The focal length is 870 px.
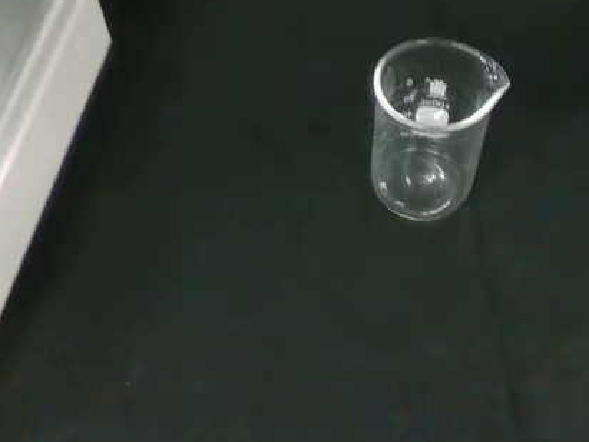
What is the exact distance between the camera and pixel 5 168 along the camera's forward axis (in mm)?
382

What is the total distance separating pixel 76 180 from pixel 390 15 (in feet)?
0.66

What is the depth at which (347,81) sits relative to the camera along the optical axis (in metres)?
0.47

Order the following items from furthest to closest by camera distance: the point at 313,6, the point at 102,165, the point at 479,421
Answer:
the point at 313,6 → the point at 102,165 → the point at 479,421

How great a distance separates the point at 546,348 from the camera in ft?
1.28

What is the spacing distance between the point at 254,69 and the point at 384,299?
155mm

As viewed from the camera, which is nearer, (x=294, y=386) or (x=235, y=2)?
(x=294, y=386)

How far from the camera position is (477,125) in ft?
1.21

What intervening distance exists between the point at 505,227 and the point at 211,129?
15.7 cm

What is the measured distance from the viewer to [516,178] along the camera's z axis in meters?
0.44

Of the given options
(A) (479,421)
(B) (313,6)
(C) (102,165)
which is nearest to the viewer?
(A) (479,421)

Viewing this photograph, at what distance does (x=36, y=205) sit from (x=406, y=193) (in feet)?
0.58

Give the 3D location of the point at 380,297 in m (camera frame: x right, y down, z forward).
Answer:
(0.039, 0.035, 0.404)

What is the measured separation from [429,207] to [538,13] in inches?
6.15

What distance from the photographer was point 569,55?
0.48m

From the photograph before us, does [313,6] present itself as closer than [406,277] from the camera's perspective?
No

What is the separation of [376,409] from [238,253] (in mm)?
98

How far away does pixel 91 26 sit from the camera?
0.45 m

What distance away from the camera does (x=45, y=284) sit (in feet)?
1.35

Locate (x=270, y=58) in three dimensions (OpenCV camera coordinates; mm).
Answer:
(-14, -91, 483)

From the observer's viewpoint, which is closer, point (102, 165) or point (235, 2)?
point (102, 165)

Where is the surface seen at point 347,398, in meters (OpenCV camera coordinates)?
(0.023, 0.076, 0.380)

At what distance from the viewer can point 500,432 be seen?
0.37 meters
